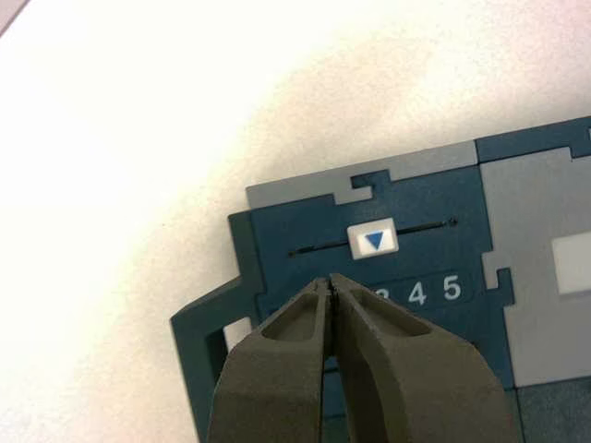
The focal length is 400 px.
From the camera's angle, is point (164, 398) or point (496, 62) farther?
point (164, 398)

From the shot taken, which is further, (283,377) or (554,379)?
(554,379)

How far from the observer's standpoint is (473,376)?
0.071 metres

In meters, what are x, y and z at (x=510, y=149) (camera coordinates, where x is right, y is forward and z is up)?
(0.089, 0.164, 0.030)

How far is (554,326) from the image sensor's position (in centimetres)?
16.8

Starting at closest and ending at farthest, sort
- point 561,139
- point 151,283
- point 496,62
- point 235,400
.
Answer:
point 235,400
point 561,139
point 496,62
point 151,283

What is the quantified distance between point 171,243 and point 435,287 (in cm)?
13.5

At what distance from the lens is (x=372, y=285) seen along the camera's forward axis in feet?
0.567

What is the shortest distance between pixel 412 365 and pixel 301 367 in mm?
21

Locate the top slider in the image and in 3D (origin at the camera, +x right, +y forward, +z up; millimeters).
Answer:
(376, 242), at (34, 168, -9)

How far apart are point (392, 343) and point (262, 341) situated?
0.091ft

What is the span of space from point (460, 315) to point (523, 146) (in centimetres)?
7.6

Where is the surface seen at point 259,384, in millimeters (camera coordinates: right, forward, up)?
(-6, 72, -29)

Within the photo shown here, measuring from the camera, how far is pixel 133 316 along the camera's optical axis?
0.729 feet

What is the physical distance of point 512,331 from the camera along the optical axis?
17.0 centimetres

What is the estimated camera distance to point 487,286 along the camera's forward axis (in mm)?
169

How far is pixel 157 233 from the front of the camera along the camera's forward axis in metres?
0.216

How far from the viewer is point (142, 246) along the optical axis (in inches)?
8.58
